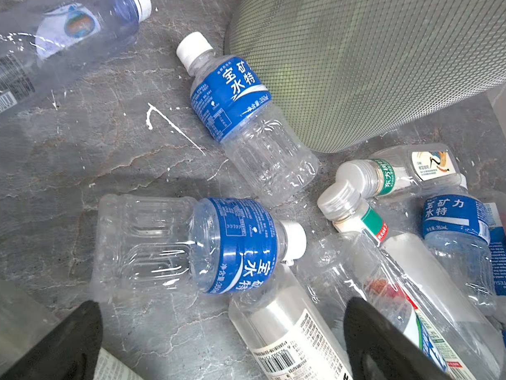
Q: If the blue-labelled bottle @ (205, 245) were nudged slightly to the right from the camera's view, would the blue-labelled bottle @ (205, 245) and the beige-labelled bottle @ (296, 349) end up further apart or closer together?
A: closer together
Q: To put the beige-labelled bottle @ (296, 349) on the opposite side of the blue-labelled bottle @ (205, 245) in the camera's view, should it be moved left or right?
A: left
